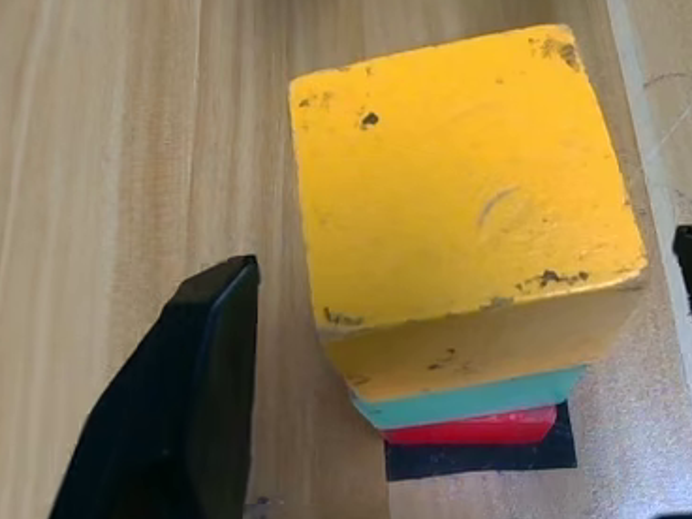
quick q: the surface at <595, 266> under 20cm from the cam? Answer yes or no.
yes
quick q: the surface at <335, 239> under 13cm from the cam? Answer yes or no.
yes
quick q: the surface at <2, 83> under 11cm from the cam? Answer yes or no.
no
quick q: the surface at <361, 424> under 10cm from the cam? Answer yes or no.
no
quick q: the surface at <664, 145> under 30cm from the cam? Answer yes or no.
yes
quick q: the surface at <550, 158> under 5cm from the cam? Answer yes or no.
no
